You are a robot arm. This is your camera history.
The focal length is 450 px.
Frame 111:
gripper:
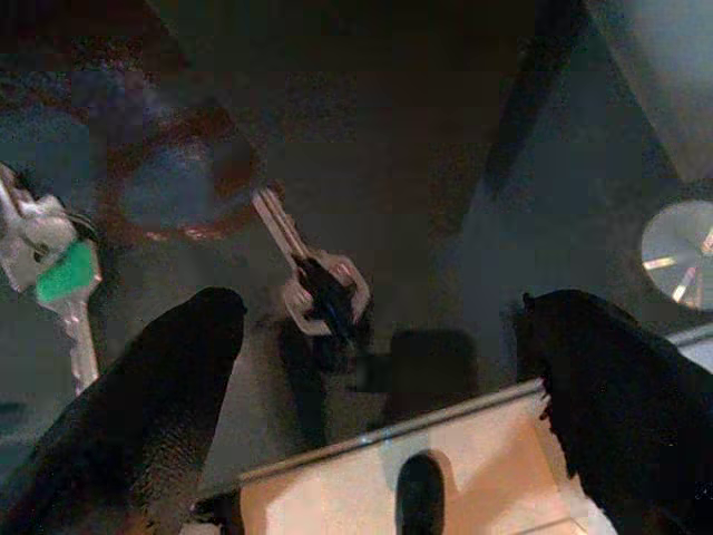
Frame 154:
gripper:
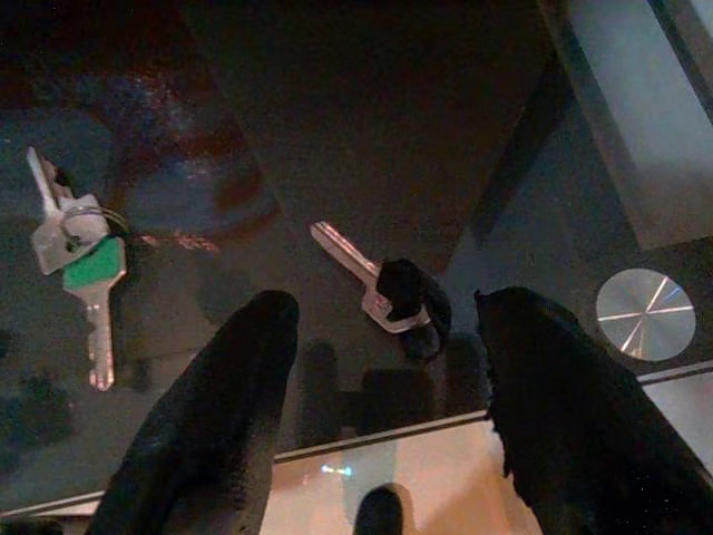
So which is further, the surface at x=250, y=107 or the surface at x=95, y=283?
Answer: The surface at x=250, y=107
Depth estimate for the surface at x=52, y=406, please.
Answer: ~14.6 cm
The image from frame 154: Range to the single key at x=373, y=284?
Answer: ~15.0 cm
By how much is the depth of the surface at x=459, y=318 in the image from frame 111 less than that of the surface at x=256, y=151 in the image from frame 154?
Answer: 4.2 cm
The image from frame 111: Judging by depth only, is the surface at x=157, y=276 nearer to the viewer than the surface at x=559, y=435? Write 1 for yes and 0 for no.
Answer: 0
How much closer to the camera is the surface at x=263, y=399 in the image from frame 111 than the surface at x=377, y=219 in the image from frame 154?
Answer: 3.0 cm
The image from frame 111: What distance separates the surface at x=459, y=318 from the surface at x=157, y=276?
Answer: ~9.6 cm
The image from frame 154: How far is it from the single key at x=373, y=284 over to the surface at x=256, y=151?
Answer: ~7.1 cm
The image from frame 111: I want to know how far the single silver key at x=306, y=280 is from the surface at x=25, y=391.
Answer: ~9.7 cm
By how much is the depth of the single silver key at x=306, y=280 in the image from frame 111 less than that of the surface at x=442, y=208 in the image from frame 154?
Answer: 2.7 cm
